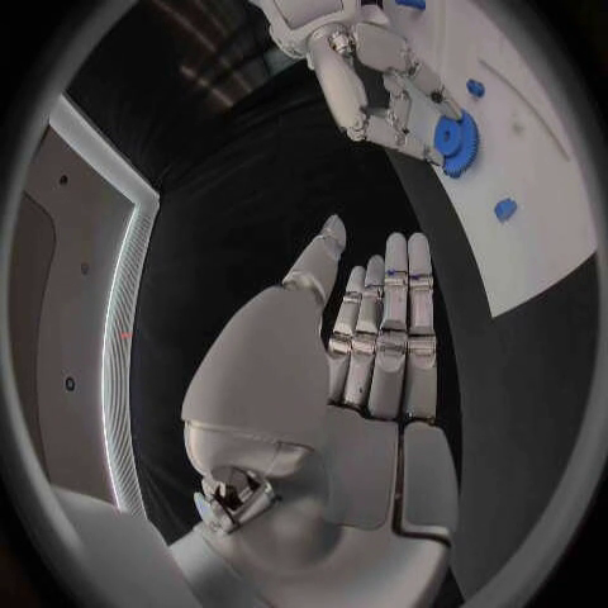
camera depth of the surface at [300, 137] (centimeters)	83.6
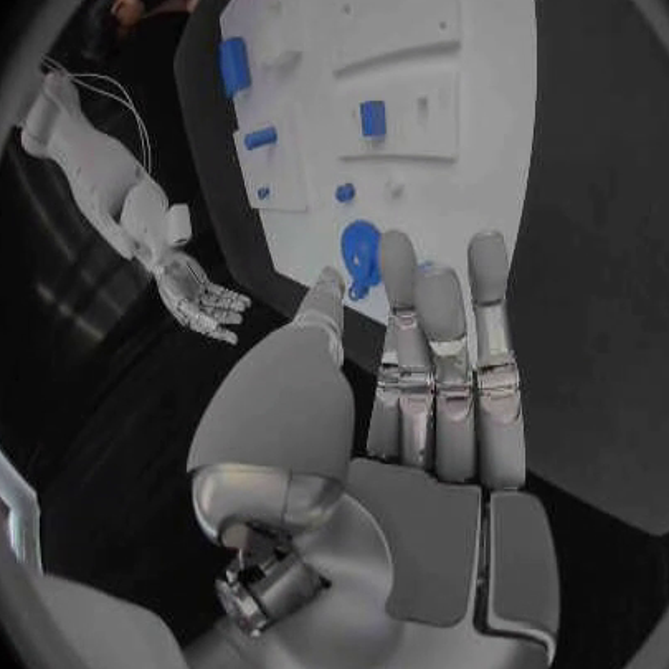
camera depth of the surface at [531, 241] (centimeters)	11.6
